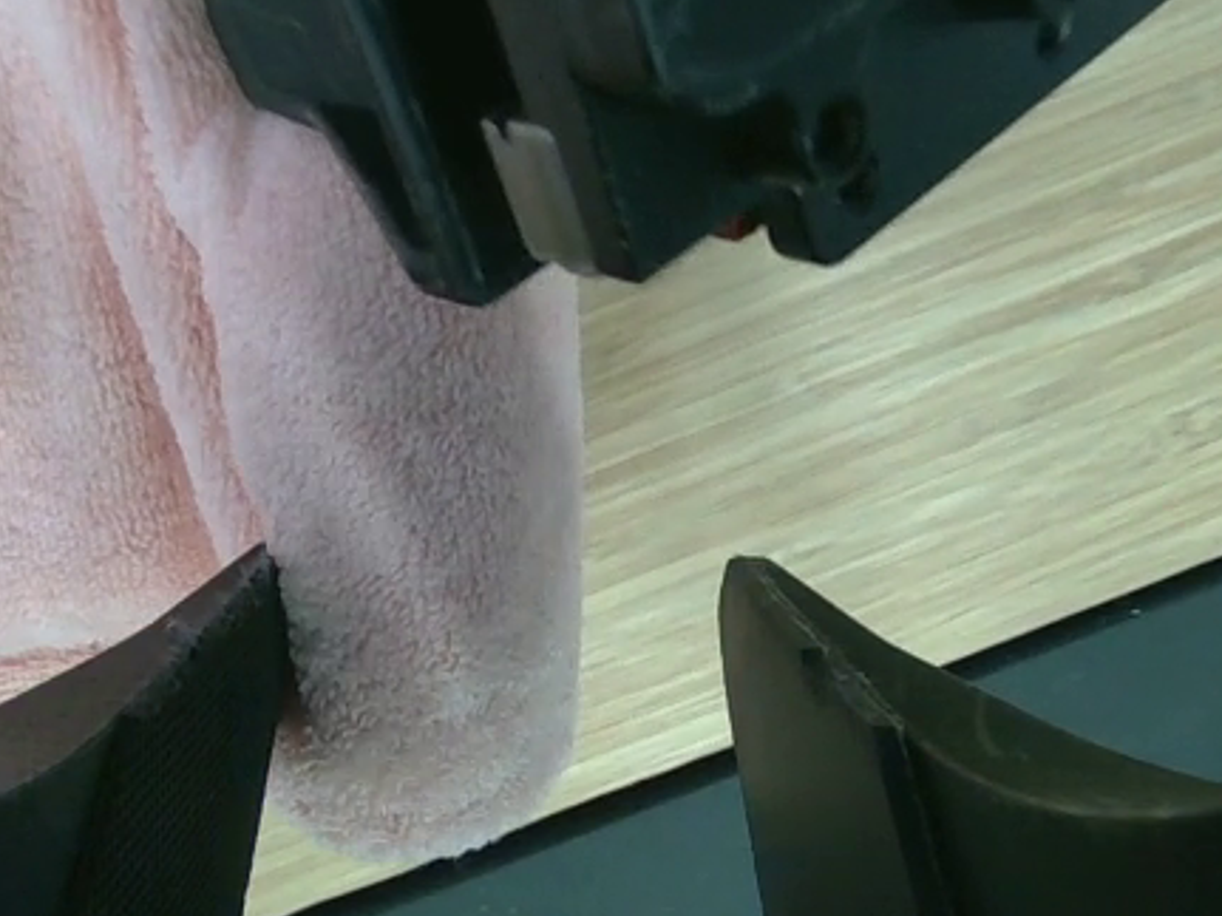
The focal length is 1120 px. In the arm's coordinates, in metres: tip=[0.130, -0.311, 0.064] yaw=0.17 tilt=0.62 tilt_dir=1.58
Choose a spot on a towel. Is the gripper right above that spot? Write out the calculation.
Towel: at (18, 327)
Where the gripper would land: (516, 584)
Offset right in the image ≈ -0.070 m
Offset up in the image ≈ 0.030 m
Image right, in the arm's axes = (cos(yaw), sin(yaw)) = (cos(0.17), sin(0.17)) = (0.986, 0.169)
Image up, in the arm's axes = (-sin(yaw), cos(yaw)) = (-0.169, 0.986)
Move = offset right × image right + offset up × image up = -0.070 × (0.986, 0.169) + 0.030 × (-0.169, 0.986) = (-0.074, 0.018) m
Goal = tip + move = (0.130, -0.311) + (-0.074, 0.018) = (0.056, -0.293) m
Distance to move = √((-0.074)² + 0.018²) = 0.076 m
Lined up (within 0.02 m)? 0.076 ≥ 0.02, so no
